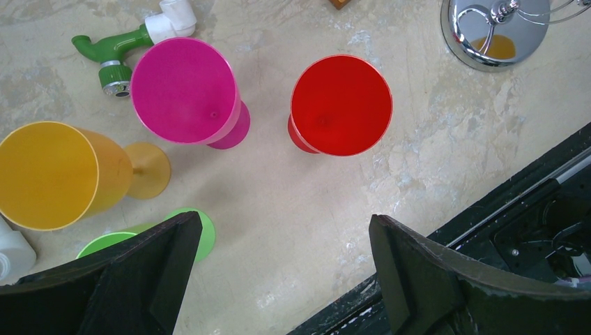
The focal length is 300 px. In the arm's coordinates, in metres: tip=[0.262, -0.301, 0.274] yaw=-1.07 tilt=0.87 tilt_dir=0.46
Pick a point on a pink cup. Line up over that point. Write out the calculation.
Pink cup: at (192, 109)
Going straight down, the gripper lands at: (282, 192)
Error right in the image ≈ -0.098 m
Error up in the image ≈ 0.091 m
Image right, in the arm's axes = (cos(yaw), sin(yaw)) = (cos(-1.07), sin(-1.07)) = (0.480, -0.877)
Image up, in the arm's axes = (-sin(yaw), cos(yaw)) = (0.877, 0.480)
Move = error right · image right + error up · image up = -0.098 · (0.480, -0.877) + 0.091 · (0.877, 0.480) = (0.033, 0.130) m
New position = tip + move = (0.262, -0.301) + (0.033, 0.130) = (0.295, -0.171) m
Length of the move = √(0.033² + 0.130²) = 0.134 m
Already lined up (within 0.02 m)? 0.134 ≥ 0.02, so no
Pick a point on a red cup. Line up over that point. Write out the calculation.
Red cup: at (341, 98)
Going straight down, the gripper lands at: (282, 192)
Error right in the image ≈ 0.059 m
Error up in the image ≈ 0.101 m
Image right, in the arm's axes = (cos(yaw), sin(yaw)) = (cos(-1.07), sin(-1.07)) = (0.480, -0.877)
Image up, in the arm's axes = (-sin(yaw), cos(yaw)) = (0.877, 0.480)
Move = error right · image right + error up · image up = 0.059 · (0.480, -0.877) + 0.101 · (0.877, 0.480) = (0.117, -0.003) m
New position = tip + move = (0.262, -0.301) + (0.117, -0.003) = (0.379, -0.304) m
Length of the move = √(0.117² + (-0.003)²) = 0.117 m
Already lined up (within 0.02 m)? 0.117 ≥ 0.02, so no
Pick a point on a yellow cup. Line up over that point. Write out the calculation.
Yellow cup: at (68, 172)
Going straight down, the gripper lands at: (282, 192)
Error right in the image ≈ -0.212 m
Error up in the image ≈ 0.023 m
Image right, in the arm's axes = (cos(yaw), sin(yaw)) = (cos(-1.07), sin(-1.07)) = (0.480, -0.877)
Image up, in the arm's axes = (-sin(yaw), cos(yaw)) = (0.877, 0.480)
Move = error right · image right + error up · image up = -0.212 · (0.480, -0.877) + 0.023 · (0.877, 0.480) = (-0.082, 0.197) m
New position = tip + move = (0.262, -0.301) + (-0.082, 0.197) = (0.180, -0.104) m
Length of the move = √((-0.082)² + 0.197²) = 0.213 m
Already lined up (within 0.02 m)? 0.213 ≥ 0.02, so no
